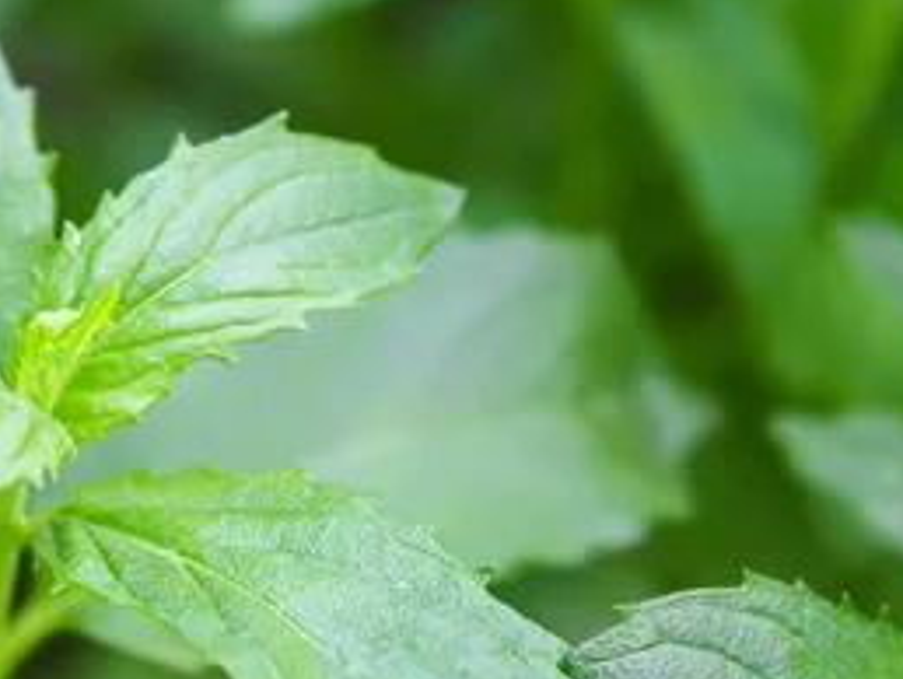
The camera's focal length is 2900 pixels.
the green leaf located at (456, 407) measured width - 1 inch
